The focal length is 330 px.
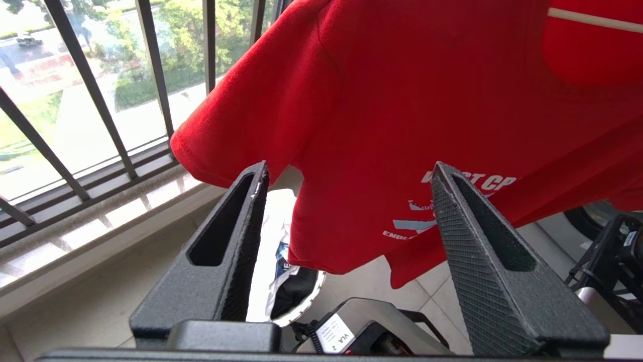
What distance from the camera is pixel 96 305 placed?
107.3cm

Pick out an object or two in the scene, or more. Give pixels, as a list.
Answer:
- garment (401, 115)
- laundry basket (301, 306)

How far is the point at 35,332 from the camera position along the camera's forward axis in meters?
0.99

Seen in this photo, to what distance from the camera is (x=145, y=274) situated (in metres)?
1.15

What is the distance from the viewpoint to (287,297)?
37.74 inches

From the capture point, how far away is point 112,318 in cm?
107.0

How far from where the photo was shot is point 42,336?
991 millimetres

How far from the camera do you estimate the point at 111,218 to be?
0.94 m

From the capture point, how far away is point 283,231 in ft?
3.24
